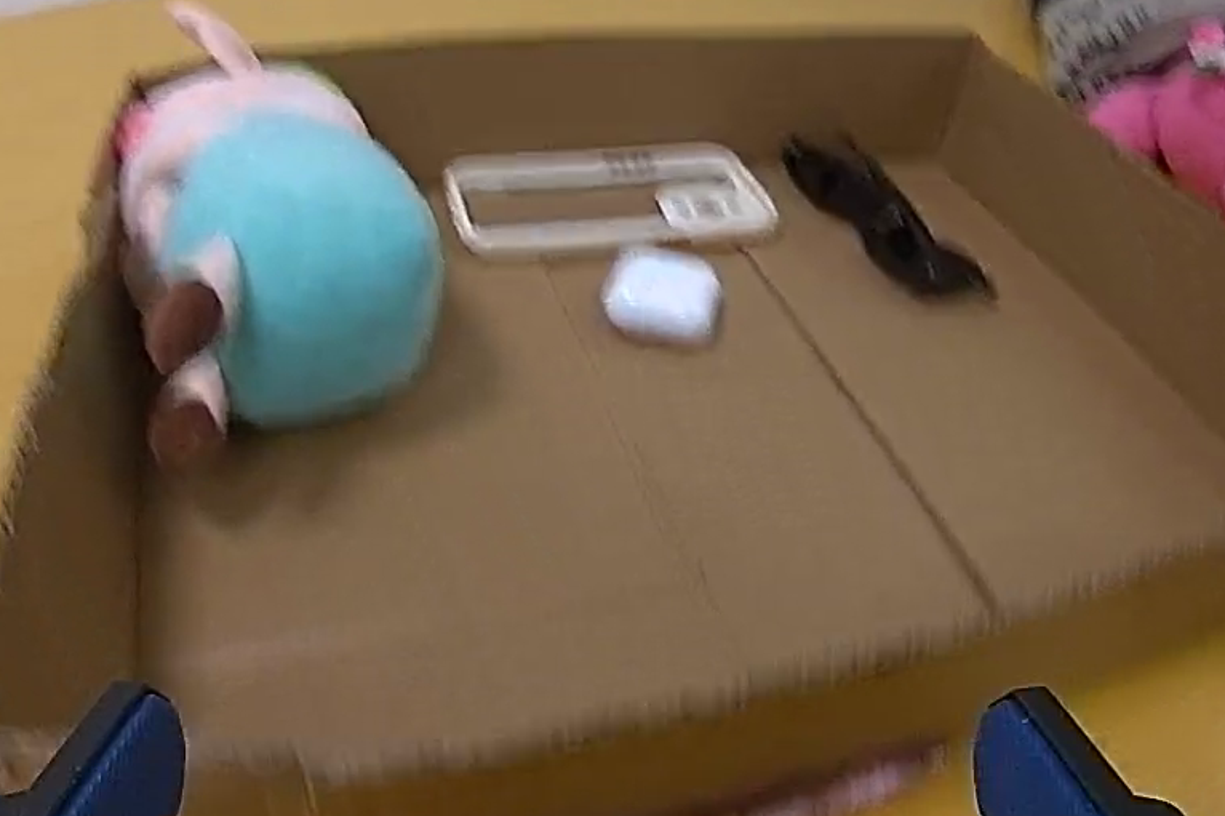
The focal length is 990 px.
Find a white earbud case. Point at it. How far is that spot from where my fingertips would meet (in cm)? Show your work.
Where the fingertips would meet: pixel (577, 662), depth ≈ 13.1 cm
White earbud case: pixel (662, 298), depth ≈ 38.2 cm
Ahead = object depth - fingertip depth = 38.2 - 13.1 = 25.1 cm
Right of the fingertips ≈ 3.3 cm
Down from the fingertips ≈ -7.7 cm
Total distance = √(ahead² + right² + down²) = √(25.1² + 3.3² + (-7.7)²) = 26.5 cm
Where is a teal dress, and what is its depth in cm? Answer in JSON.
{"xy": [275, 250], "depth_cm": 27.6}
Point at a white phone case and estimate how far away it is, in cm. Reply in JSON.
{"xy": [611, 202], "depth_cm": 46.5}
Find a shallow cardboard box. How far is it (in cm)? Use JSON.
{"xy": [83, 458], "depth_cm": 25.0}
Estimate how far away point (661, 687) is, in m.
0.262
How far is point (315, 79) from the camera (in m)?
0.377
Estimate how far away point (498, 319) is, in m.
0.391
